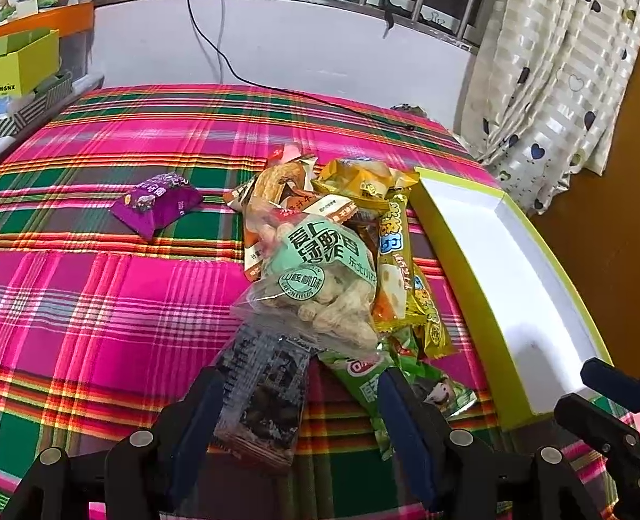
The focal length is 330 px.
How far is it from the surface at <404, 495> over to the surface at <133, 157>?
397 mm
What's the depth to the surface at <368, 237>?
244 mm
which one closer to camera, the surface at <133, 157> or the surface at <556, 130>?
the surface at <133, 157>
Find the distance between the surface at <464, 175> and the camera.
472 mm
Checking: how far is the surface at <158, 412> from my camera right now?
146 mm
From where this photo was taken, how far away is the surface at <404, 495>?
143 mm
